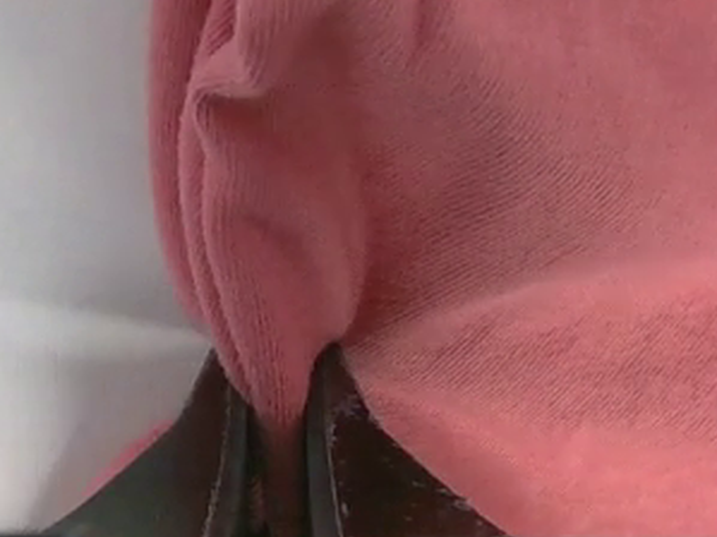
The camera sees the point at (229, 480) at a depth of 8.9 cm.
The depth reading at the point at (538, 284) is 14.8 cm.
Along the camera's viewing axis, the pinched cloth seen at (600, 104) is 13.5 cm out.
